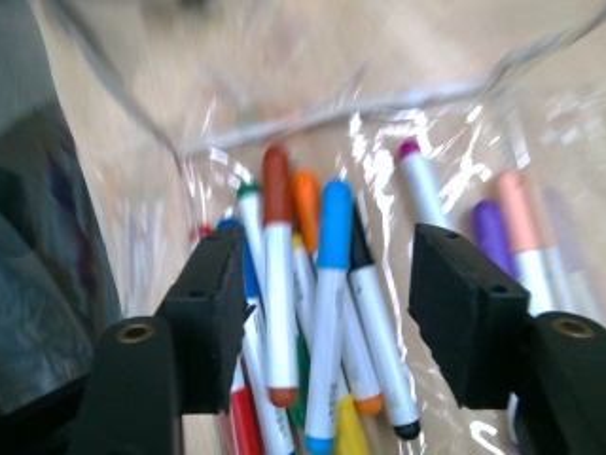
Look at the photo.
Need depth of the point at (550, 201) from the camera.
Its depth is about 243 millimetres.
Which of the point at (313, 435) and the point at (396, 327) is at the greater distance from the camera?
Farther: the point at (396, 327)
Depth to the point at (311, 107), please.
The depth is 252 millimetres.
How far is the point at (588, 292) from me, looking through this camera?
Roughly 234 millimetres from the viewpoint.
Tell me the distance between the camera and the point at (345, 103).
About 251 millimetres.
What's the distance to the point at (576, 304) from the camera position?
About 233 millimetres from the camera.
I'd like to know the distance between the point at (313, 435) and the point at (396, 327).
Straight line: 73 millimetres.
